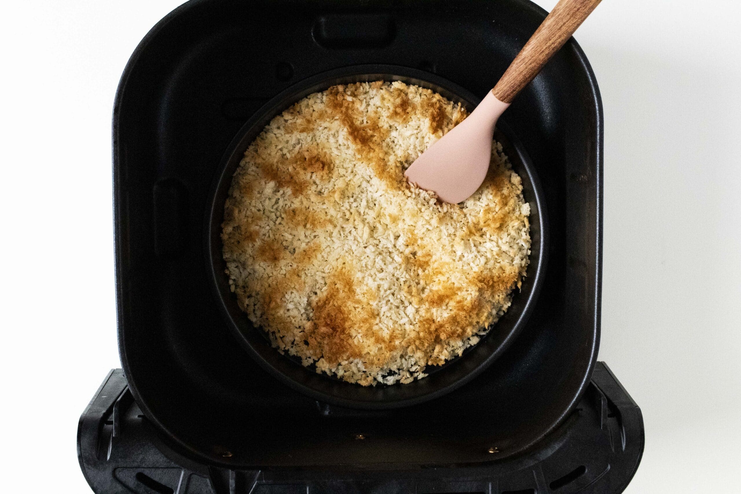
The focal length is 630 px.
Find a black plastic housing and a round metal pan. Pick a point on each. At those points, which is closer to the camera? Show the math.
Black plastic housing: at (544, 469), depth ≈ 31.0 cm
Round metal pan: at (436, 374), depth ≈ 34.5 cm
Compare the depths: 31.0 < 34.5
Closer to the camera: black plastic housing
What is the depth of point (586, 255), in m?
0.326
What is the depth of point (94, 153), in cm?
36.8
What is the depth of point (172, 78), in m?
0.342
